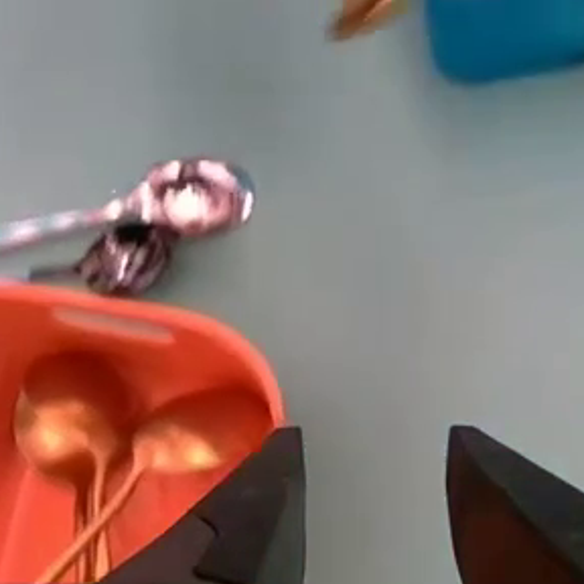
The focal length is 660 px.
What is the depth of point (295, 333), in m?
0.282
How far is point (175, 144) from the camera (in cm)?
31.6
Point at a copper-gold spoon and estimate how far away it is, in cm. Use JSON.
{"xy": [74, 400], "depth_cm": 25.6}
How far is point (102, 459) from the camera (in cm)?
25.9
